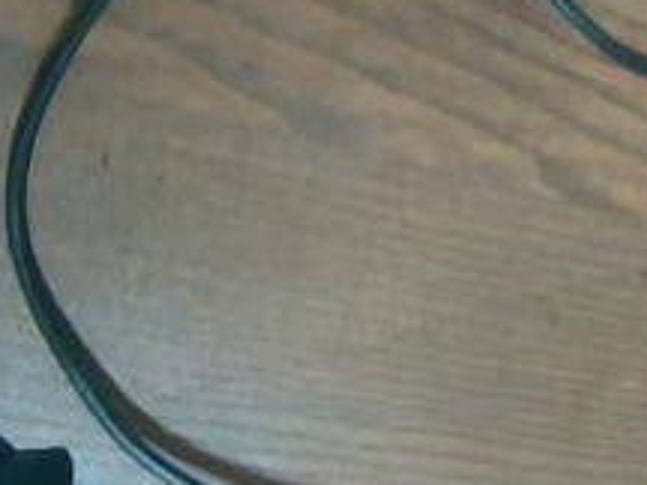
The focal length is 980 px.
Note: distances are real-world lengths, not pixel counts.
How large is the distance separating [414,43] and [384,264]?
0.213 feet

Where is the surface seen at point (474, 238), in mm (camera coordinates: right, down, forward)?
(46, -1, 291)

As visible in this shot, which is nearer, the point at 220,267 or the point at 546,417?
the point at 220,267

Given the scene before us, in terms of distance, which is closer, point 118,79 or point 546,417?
point 118,79

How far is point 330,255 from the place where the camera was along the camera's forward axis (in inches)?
10.91

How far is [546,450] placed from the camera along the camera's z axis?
0.991 feet

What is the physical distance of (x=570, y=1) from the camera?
0.974 ft

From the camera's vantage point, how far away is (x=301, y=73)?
0.892ft

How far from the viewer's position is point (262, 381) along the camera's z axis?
0.273 meters

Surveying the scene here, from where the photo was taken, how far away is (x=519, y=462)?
300mm

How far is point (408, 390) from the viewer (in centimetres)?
28.7

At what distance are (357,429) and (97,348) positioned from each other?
74mm

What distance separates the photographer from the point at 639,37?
0.306 meters

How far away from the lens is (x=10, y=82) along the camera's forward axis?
0.250 meters

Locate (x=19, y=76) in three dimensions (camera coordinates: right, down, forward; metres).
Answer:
(-0.072, -0.041, 0.250)

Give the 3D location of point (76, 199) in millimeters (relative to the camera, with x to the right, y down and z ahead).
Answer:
(-60, -11, 256)

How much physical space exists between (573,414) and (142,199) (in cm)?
14.7

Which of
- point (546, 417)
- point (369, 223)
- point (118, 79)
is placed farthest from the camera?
point (546, 417)

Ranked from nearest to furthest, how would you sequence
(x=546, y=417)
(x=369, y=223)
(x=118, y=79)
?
(x=118, y=79), (x=369, y=223), (x=546, y=417)

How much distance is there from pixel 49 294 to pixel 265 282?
0.174 ft

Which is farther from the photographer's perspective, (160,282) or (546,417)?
(546,417)

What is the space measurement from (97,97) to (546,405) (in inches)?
6.27

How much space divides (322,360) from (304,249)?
0.102 ft
